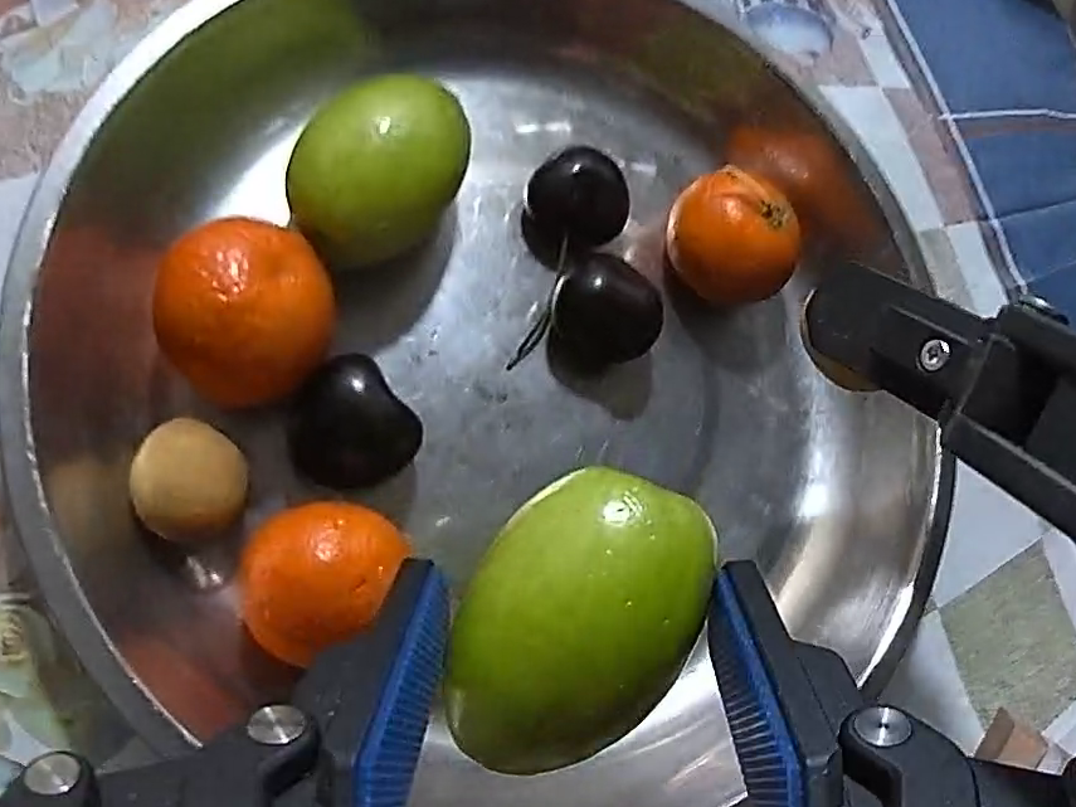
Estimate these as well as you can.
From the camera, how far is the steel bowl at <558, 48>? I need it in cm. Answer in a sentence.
The z-distance from the camera to the steel bowl at <558, 48> is 21.3 centimetres.
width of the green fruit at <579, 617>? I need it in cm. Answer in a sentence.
The green fruit at <579, 617> is roughly 3.4 centimetres across.
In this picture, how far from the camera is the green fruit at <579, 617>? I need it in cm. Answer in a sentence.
Relative to the camera, the green fruit at <579, 617> sits at a depth of 10.6 centimetres.
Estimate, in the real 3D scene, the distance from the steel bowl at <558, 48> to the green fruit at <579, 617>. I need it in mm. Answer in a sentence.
The green fruit at <579, 617> lies at a distance from the steel bowl at <558, 48> of about 169 millimetres.
